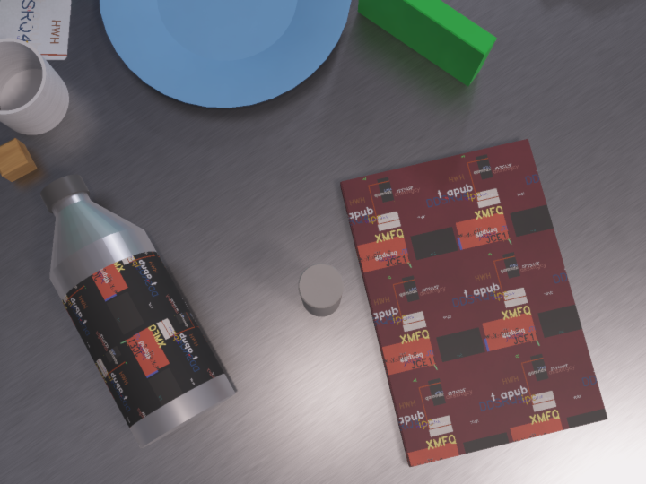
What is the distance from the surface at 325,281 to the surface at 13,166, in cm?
24.8
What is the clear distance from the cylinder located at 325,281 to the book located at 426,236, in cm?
1.8
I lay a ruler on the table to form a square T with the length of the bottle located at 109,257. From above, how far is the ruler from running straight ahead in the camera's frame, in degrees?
60
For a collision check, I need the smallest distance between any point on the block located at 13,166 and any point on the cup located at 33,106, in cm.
0.8
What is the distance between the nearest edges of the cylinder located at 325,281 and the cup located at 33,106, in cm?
22.0
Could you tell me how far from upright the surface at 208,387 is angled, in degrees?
44
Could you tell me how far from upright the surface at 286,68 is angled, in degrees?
76
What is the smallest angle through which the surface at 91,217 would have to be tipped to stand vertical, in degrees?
48
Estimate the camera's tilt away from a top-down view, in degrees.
9
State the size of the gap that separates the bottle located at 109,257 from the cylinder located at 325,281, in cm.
6.9
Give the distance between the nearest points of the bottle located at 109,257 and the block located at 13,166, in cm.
3.4
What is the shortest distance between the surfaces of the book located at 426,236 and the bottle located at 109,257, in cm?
10.5
